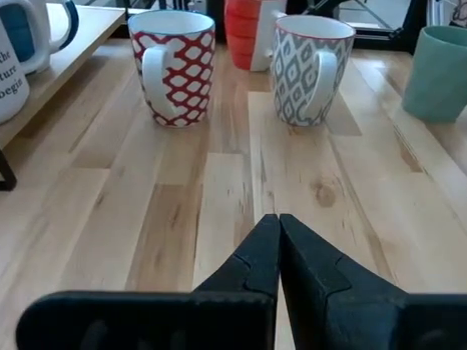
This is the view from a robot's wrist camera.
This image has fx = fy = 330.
> Taking x as the pixel column, increasing rightward, which object would argmin over x return: the red-patterned mug at (181, 63) or the blue mug at (19, 29)?
the blue mug
> When the red-patterned mug at (181, 63) is pulled away from the patterned mug at (315, 38), which side of the red-patterned mug at (181, 63) goes last, right or left?
right
> If you edit the photo so the blue mug at (19, 29) and the red mug at (255, 6) trade places, would the red mug at (255, 6) then be on the right or left of the blue mug at (19, 29)?
left
